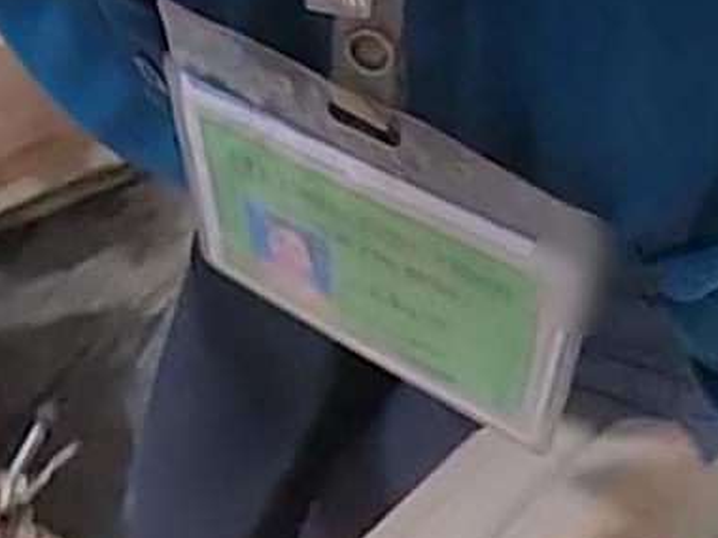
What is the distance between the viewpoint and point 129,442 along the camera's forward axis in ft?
4.001

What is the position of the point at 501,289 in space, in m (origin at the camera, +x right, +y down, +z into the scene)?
(0.028, 0.004, 0.220)

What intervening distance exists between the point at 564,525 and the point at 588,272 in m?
0.176

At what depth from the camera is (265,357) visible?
637 mm

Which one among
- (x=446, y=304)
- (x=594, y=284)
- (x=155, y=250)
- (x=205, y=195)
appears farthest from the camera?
(x=155, y=250)

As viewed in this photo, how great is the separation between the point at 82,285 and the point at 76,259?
0.107ft

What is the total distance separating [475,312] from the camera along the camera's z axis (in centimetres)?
23.0

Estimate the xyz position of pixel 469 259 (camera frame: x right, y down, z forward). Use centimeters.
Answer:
(2.2, -0.2, 21.9)

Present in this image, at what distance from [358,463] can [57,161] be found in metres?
0.838

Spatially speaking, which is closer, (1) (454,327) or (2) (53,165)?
(1) (454,327)

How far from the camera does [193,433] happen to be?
0.685m

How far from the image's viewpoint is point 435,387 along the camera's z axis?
25.7 cm

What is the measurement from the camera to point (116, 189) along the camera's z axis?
1.329 m

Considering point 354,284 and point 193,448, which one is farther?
point 193,448

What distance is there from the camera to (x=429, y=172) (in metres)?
0.209

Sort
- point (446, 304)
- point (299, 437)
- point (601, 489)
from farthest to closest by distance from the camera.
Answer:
point (299, 437)
point (601, 489)
point (446, 304)

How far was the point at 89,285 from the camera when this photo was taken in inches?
50.36

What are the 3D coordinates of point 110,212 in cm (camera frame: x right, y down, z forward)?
(-28.5, -6.5, 132.1)

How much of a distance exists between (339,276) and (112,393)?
3.400 ft

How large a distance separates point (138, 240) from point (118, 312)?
0.091m

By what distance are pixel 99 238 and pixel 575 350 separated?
114.1cm

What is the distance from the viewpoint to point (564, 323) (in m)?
0.215
